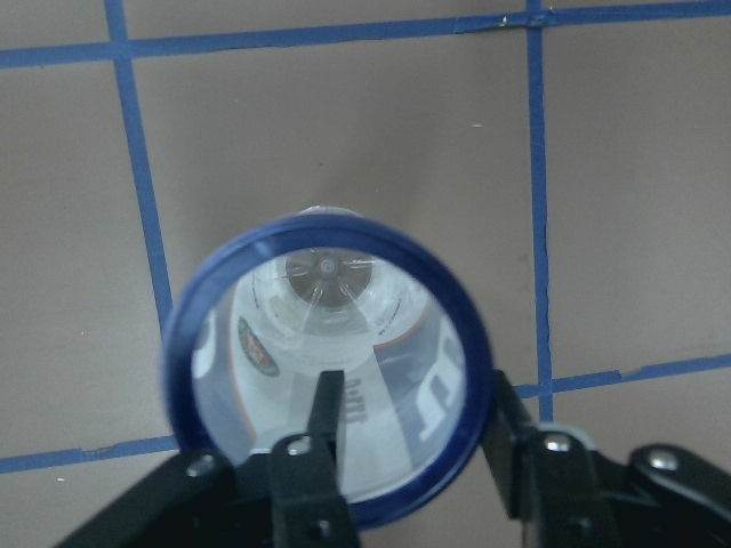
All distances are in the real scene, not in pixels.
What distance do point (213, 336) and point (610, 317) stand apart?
11.52 inches

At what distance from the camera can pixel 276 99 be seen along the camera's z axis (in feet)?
1.034

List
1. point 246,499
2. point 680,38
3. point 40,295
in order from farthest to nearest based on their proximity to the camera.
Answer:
point 680,38 → point 40,295 → point 246,499

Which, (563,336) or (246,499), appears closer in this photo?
(246,499)

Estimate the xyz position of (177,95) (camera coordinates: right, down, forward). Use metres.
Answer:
(-0.114, -0.102, 0.308)

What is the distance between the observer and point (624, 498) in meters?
0.101

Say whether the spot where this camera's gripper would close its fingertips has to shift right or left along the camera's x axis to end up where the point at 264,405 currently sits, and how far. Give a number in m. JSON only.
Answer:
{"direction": "left", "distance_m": 0.049}

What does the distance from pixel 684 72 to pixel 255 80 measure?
271mm

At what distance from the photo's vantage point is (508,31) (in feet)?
1.065

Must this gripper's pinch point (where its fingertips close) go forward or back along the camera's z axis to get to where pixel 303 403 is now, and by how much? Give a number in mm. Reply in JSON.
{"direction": "forward", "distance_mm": 26}

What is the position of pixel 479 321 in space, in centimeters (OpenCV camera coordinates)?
(2.6, 1.2, 13.3)

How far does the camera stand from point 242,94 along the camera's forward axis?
1.024 feet

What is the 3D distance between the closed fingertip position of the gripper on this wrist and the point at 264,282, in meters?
0.179

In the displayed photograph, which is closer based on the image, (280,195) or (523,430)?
(523,430)

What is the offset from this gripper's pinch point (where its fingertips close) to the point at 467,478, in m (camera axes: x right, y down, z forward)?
(0.053, 0.105, 0.213)

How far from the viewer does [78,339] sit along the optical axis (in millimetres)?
324

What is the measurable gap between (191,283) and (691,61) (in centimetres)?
35.2

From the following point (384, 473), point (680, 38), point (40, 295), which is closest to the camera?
point (384, 473)

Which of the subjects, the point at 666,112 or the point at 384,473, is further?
the point at 666,112

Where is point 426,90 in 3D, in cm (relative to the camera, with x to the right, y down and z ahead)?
(3.1, -11.0, 32.4)

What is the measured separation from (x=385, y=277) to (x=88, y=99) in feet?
0.653

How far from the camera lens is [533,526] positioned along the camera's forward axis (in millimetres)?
83

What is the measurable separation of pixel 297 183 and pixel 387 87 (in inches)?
3.12

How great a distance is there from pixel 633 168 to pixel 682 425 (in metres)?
0.190

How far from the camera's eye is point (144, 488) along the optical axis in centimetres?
9.9

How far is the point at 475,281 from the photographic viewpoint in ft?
1.143

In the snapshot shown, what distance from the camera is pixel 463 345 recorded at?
0.443 ft
